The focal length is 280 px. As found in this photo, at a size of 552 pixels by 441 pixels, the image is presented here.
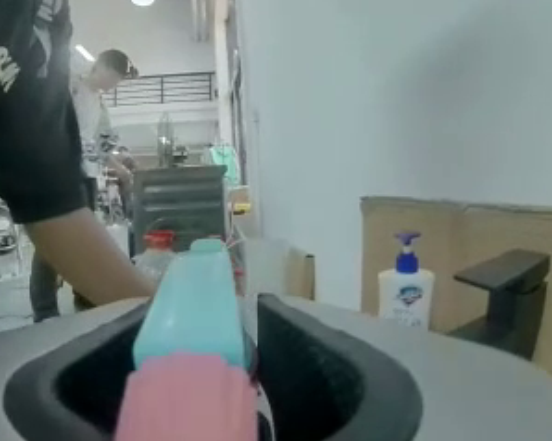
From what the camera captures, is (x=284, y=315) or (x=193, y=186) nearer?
(x=284, y=315)

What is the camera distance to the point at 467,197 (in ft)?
1.308

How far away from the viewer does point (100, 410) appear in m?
0.072

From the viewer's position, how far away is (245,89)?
2199mm

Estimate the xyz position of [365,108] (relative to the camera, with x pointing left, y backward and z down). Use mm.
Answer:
(-221, -629, -256)

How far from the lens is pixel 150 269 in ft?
3.612

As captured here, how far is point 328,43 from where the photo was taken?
740 millimetres

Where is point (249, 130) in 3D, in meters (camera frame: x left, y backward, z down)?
(0.201, -2.132, -0.709)

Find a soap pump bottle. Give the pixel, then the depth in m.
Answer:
(408, 291), 0.390 m

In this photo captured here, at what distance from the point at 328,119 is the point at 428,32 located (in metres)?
0.448

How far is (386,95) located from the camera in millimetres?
550

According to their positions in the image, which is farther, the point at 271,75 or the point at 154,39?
the point at 154,39

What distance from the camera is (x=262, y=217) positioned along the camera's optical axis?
1.983 m

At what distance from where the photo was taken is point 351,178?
0.749 m

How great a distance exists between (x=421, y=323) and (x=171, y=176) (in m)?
1.232

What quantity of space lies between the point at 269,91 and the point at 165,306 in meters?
1.579

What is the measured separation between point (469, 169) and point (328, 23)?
611mm

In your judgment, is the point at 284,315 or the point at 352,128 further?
the point at 352,128
